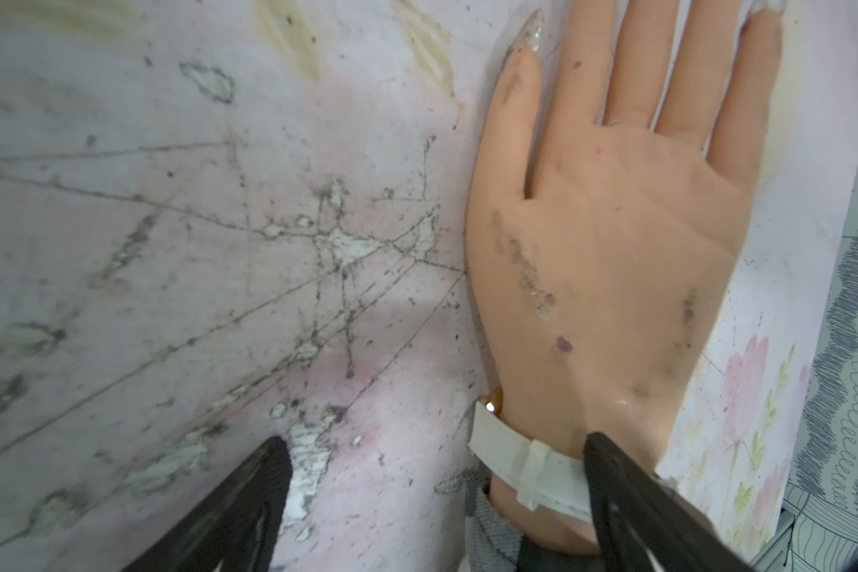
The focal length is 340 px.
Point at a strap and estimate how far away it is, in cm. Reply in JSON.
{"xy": [544, 475], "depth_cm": 10.5}
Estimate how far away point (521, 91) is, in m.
0.107
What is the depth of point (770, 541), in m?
0.454
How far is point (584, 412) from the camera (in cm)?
10.7
